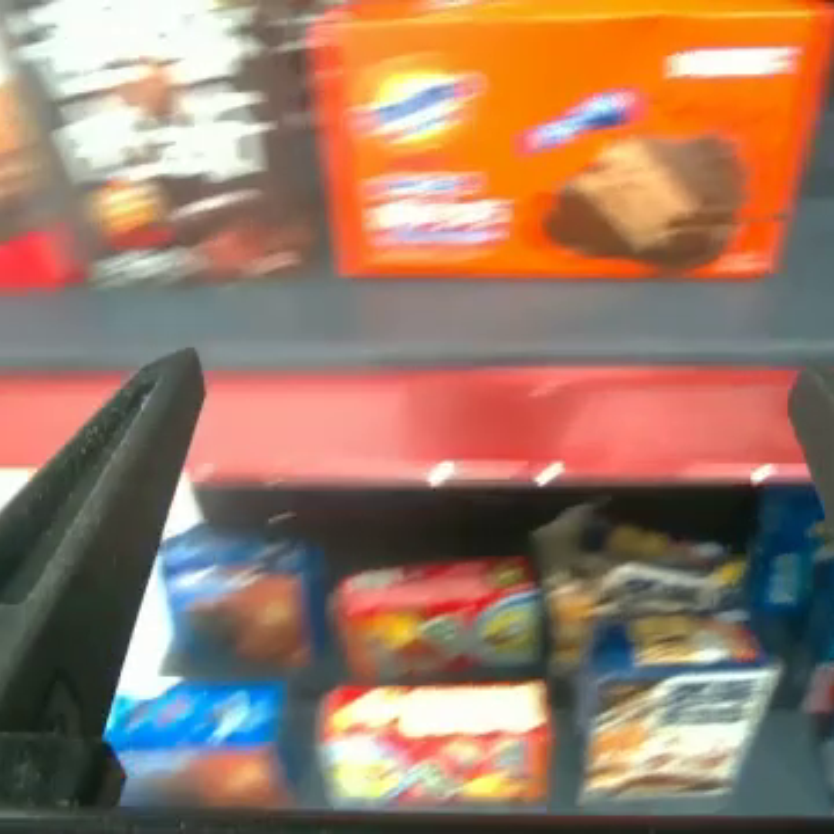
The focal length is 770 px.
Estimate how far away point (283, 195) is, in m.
0.297
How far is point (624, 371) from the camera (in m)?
0.266
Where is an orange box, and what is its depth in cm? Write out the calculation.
Position in the image: (566, 137)
Opposite edges: (325, 139), (807, 139)
Span in pixels = 807 − 325 = 482 px
Physical span ≈ 17.4 cm
Depth = focal length × physical span / span in pixels = 770 × 17.4 / 482 = 27.8 cm
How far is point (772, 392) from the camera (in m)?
0.260
